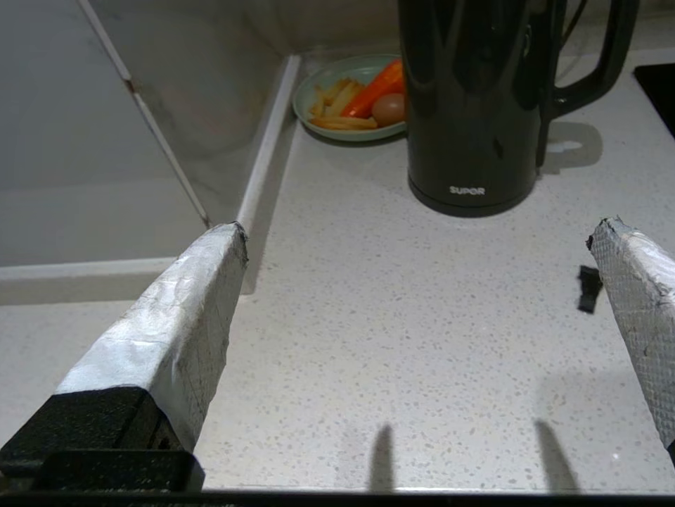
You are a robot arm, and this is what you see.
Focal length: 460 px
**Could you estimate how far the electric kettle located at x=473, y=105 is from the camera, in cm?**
36.7 centimetres.

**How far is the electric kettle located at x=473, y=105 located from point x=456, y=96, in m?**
0.016 metres.

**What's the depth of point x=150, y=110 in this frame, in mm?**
331 millimetres.

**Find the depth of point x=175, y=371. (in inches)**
3.6 inches.

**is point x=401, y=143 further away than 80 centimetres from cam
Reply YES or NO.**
NO.

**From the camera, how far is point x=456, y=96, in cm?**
36.5 centimetres.

